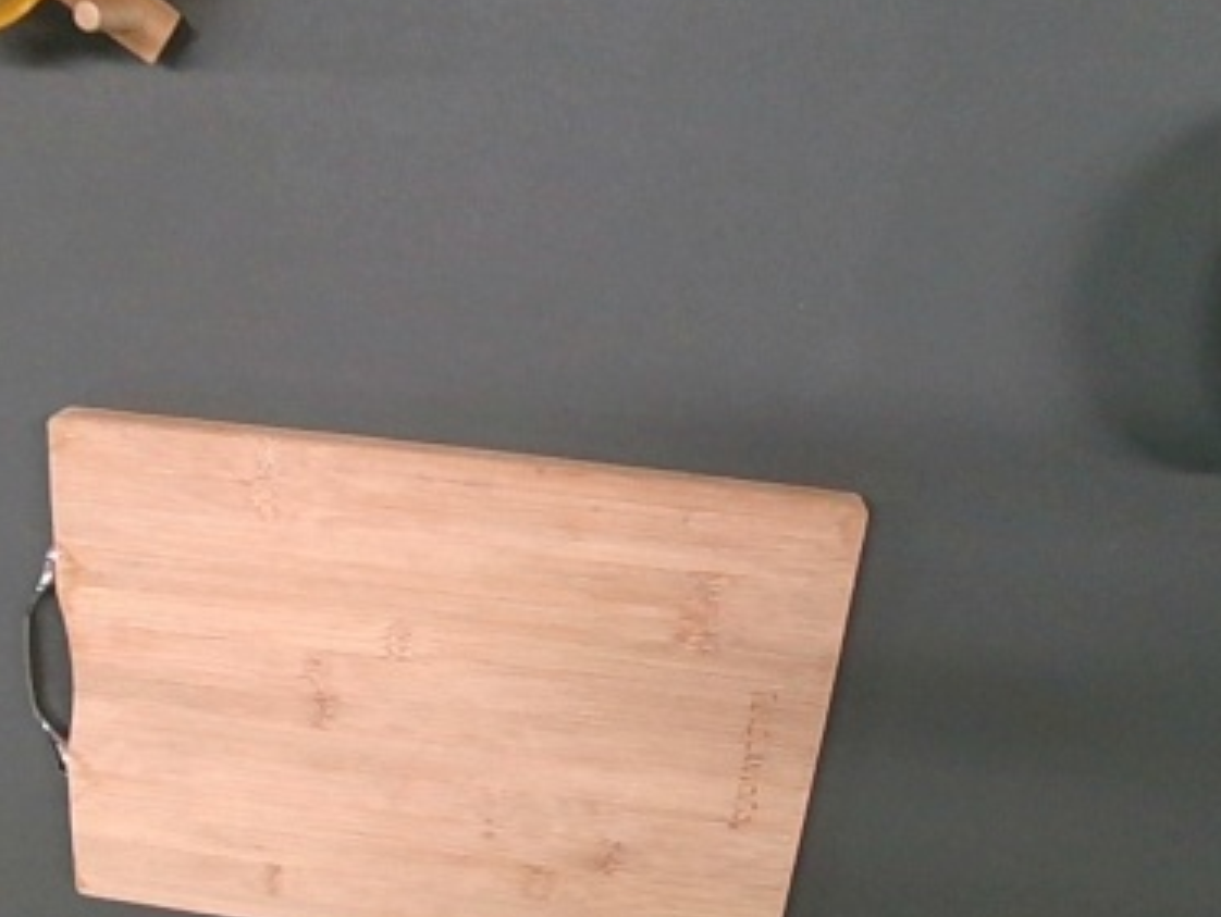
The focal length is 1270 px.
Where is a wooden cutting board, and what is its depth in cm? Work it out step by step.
Position in the image: (475, 703)
Edge pixels: (73, 656), (818, 743)
Apparent size = √((818 - 73)² + (743 - 656)²) = 750 px
Actual size ≈ 32.5 cm
Distance = focal length × actual size / apparent size = 1270 × 32.5 / 750 = 55.0 cm
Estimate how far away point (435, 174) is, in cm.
47.4
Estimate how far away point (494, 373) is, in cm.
49.9
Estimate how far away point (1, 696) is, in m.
0.58
